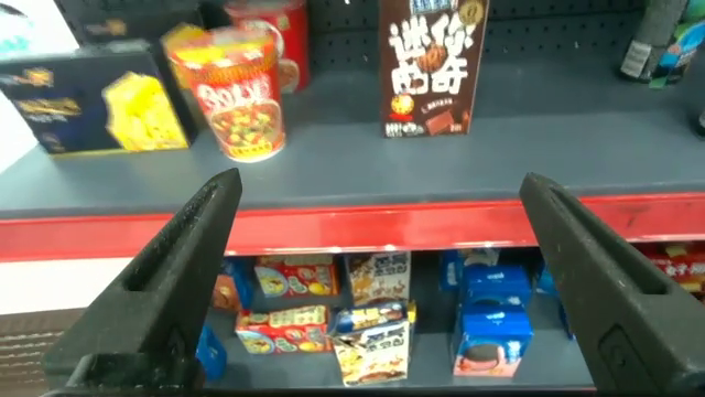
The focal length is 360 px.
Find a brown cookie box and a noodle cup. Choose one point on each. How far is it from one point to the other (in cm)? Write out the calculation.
Brown cookie box: pixel (433, 66), depth ≈ 32.7 cm
Noodle cup: pixel (238, 89), depth ≈ 30.5 cm
Gap in the image plane ≈ 17.2 cm
Depth gap = 32.7 - 30.5 = 2.2 cm
Distance = sqrt(gap in the image plane^2 + depth gap^2) = sqrt(17.2^2 + 2.2^2) = 17.3 cm
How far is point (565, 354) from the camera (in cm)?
61.5
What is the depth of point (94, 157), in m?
0.395
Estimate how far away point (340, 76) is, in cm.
50.8
